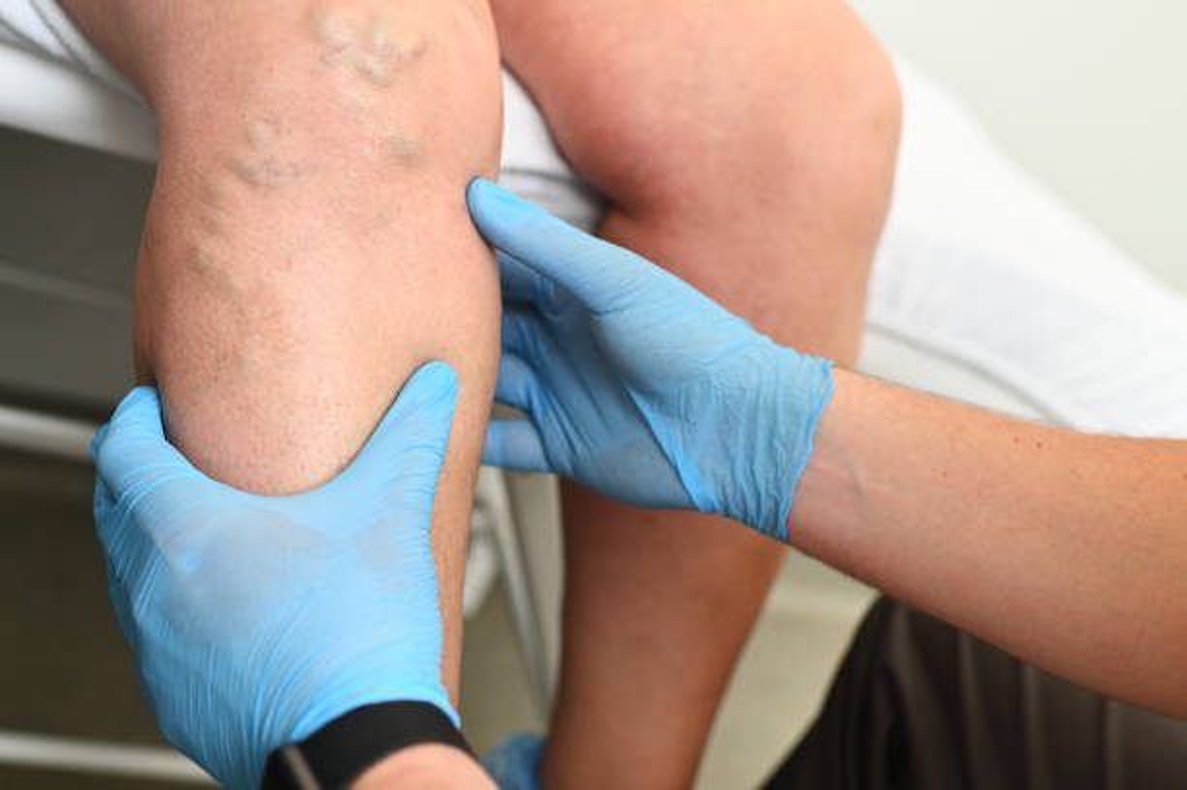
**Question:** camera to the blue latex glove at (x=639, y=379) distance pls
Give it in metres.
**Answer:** I'd say 0.471 m.

